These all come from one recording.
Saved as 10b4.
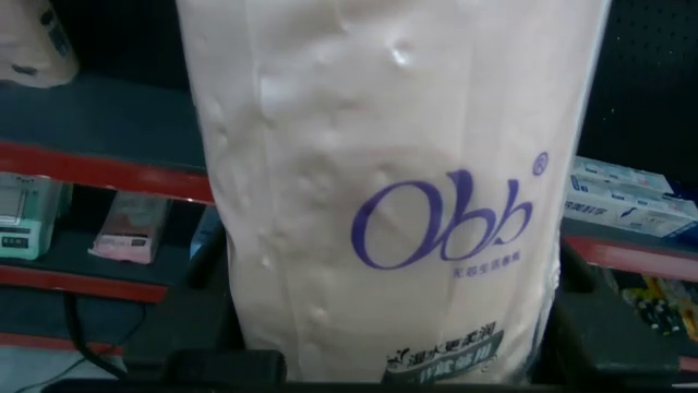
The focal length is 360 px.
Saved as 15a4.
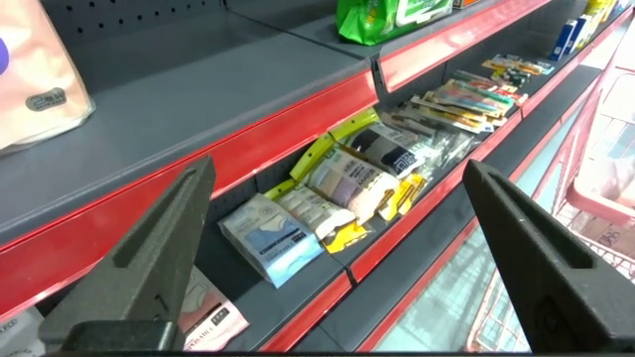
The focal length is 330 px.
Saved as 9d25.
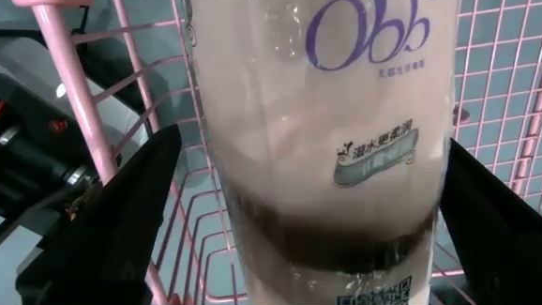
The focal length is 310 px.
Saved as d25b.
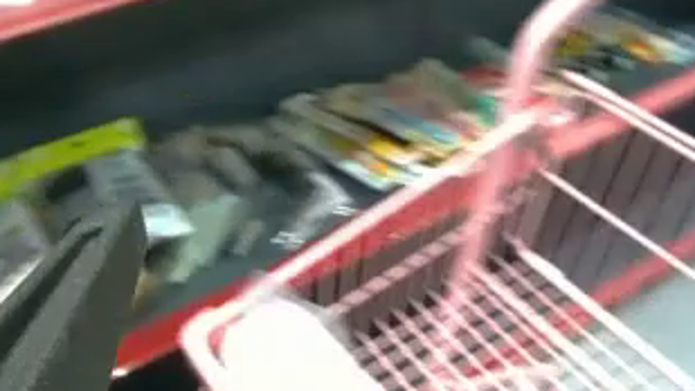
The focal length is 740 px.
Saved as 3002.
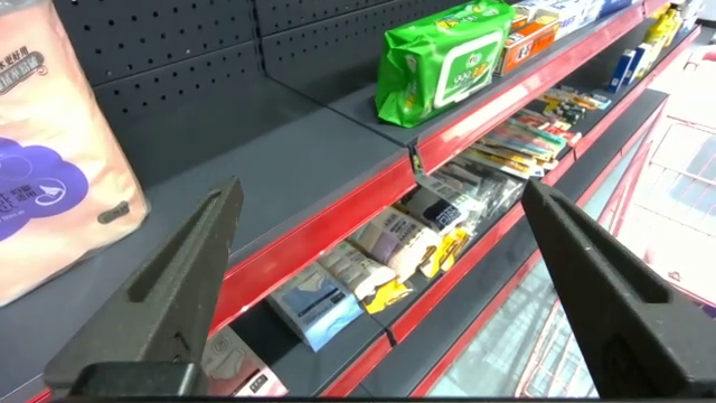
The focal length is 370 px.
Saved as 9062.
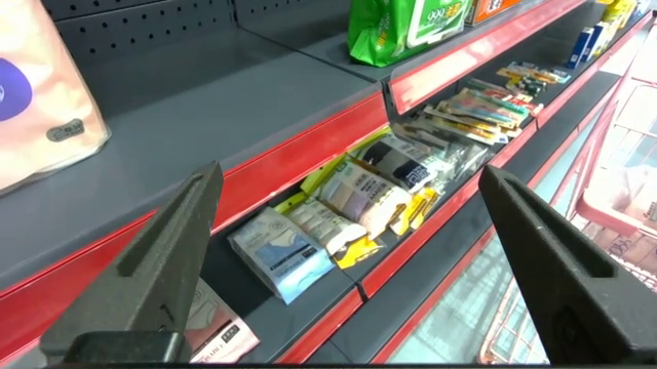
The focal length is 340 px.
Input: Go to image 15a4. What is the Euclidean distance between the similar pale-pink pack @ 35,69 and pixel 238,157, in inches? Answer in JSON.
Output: {"answer_in": 6.1}
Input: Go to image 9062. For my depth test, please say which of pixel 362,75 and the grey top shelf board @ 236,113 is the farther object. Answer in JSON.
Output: {"answer": "pixel 362,75"}
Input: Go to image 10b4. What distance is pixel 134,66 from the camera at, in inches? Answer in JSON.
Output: {"answer_in": 20.2}
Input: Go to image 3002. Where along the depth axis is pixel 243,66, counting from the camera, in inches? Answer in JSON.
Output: {"answer_in": 22.3}
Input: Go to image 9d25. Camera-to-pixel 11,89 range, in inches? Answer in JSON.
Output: {"answer_in": 22.2}
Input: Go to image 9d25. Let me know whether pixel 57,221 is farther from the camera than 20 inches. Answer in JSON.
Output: {"answer": true}
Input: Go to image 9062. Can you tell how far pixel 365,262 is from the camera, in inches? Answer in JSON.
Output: {"answer_in": 27.4}
